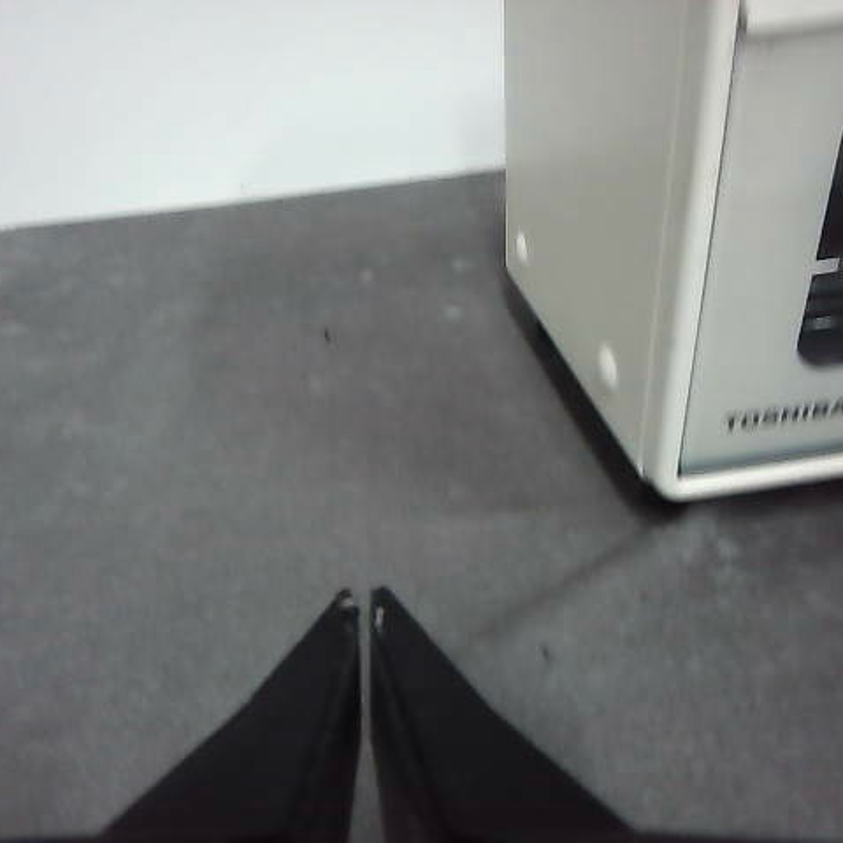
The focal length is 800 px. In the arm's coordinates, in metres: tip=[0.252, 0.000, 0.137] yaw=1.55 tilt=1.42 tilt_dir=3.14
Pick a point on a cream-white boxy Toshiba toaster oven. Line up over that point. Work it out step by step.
Cream-white boxy Toshiba toaster oven: at (668, 227)
Going straight down, the gripper lands: below the picture
Offset right in the picture ≈ 0.088 m
Offset up in the picture ≈ 0.123 m
Picture right, in the arm's axes = (cos(yaw), sin(yaw)) = (cos(1.55), sin(1.55)) = (0.021, 1.000)
Picture up, in the arm's axes = (-sin(yaw), cos(yaw)) = (-1.000, 0.021)
Move = offset right × picture right + offset up × picture up = 0.088 × (0.021, 1.000) + 0.123 × (-1.000, 0.021) = (-0.121, 0.091) m
New position = tip + move = (0.252, 0.000) + (-0.121, 0.091) = (0.131, 0.091) m
Length of the move = √((-0.121)² + 0.091²) = 0.151 m
Lined up already (within 0.02 m)? 0.151 ≥ 0.02, so no
